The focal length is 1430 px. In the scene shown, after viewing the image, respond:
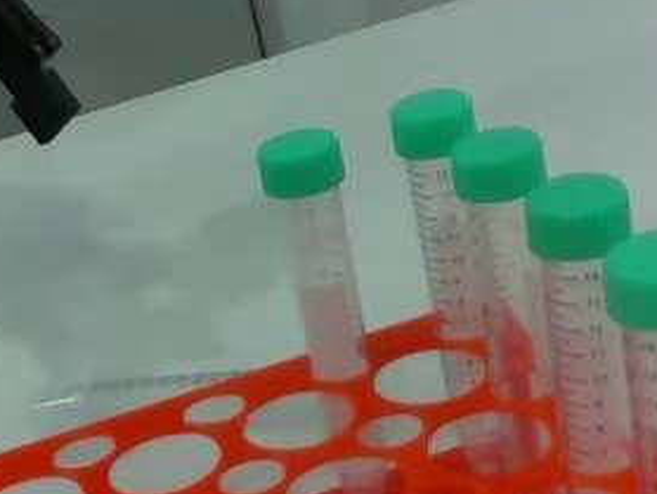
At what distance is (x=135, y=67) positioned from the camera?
238.5 centimetres

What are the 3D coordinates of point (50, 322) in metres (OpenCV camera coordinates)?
(-0.114, 0.031, 0.580)

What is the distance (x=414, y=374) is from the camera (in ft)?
1.192

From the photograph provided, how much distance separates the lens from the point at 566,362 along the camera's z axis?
0.984 feet

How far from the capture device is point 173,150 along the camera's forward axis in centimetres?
73.3

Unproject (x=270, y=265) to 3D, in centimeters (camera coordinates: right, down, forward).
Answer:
(-2.4, 0.8, 59.6)

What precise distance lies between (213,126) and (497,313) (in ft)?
1.451

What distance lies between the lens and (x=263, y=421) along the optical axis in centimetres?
35.6

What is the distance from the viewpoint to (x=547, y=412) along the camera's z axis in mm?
330

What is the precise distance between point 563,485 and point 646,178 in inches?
12.58

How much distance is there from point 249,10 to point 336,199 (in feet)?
6.897

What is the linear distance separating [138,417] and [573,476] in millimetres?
107

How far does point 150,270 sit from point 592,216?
0.354 m

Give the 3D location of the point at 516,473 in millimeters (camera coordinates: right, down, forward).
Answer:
(41, 50, 321)

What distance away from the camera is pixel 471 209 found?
1.052 feet

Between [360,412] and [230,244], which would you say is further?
[230,244]

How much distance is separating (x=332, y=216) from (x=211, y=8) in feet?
6.873

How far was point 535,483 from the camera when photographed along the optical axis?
0.316m

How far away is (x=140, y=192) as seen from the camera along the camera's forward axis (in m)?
0.688
